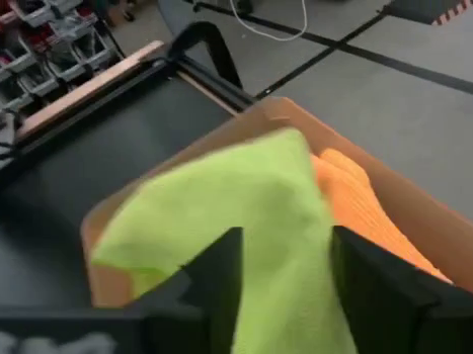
Q: Is the orange towel located at (365, 206) left or right of the robot hand? Tell me briefly.
A: Should be right.
Q: How far should the end effector advance along its axis to be level with the orange towel located at (365, 206) (cm)? Tell me briefly.
A: 3.6 cm.
